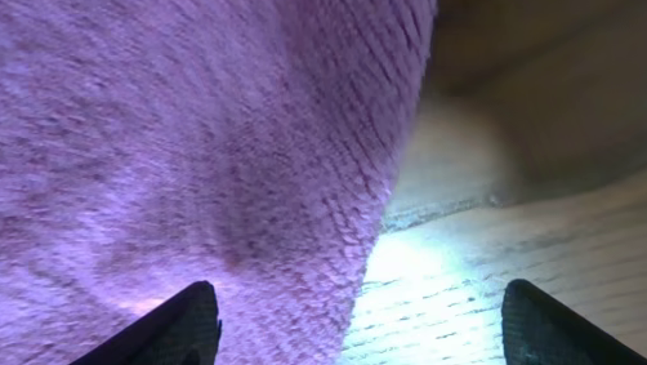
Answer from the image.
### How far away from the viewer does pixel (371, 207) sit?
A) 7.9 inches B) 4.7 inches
B

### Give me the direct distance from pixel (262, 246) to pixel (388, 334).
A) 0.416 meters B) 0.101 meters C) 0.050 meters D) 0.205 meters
C

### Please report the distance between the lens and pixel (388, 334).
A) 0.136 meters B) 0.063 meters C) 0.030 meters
A

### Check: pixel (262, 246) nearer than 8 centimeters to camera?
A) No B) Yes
A

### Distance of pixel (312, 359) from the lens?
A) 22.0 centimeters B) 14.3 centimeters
B

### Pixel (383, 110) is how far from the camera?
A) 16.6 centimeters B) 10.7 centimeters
B

